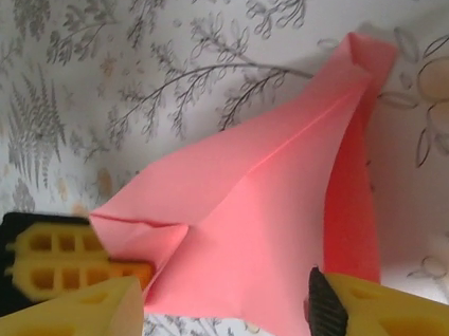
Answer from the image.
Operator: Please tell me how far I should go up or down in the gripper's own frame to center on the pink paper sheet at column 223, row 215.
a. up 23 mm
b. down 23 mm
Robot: b.
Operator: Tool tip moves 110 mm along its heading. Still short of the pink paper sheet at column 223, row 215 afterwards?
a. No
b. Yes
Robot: a.
